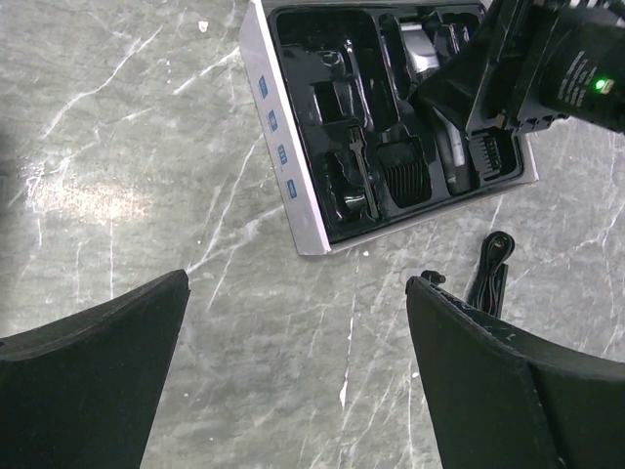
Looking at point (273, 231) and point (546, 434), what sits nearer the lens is point (546, 434).
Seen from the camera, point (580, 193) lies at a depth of 54.2 centimeters.
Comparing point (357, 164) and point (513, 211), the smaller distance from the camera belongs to point (357, 164).
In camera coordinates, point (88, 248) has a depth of 28.8 centimeters.
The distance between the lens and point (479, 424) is 8.4 centimeters.
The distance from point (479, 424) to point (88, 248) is 29.2 centimeters.
